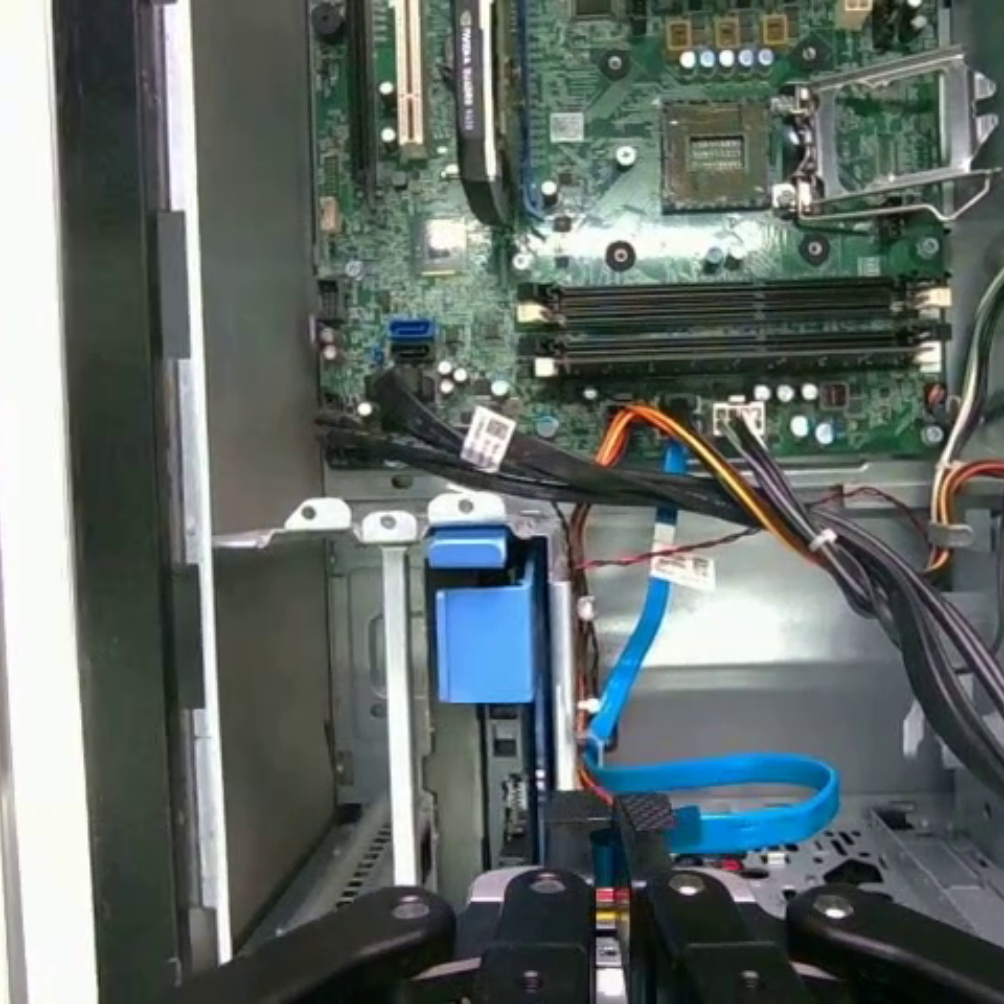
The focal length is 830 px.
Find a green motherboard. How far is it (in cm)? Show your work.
Position in the image: (569, 252)
Edge pixels: (318, 229), (942, 229)
Span in the image = 942 - 318 = 624 px
Actual span: about 24.3 cm
Distance from the camera = focal length * actual span / span in the image = 830 * 24.3 / 624 = 32.3 cm
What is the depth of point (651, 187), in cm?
32.4
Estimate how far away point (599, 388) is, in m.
0.323
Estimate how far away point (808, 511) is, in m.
0.269
